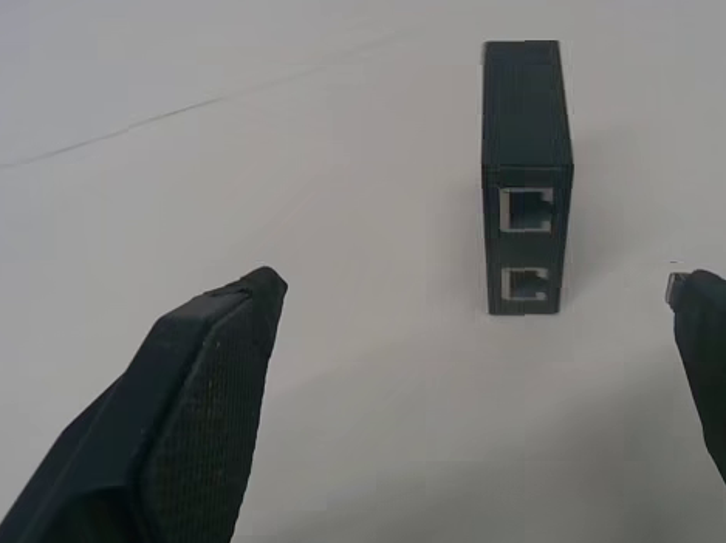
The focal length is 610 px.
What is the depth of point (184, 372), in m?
0.066
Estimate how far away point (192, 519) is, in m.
0.065
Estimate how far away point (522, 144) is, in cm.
12.8
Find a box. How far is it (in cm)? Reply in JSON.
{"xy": [528, 175], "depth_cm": 12.5}
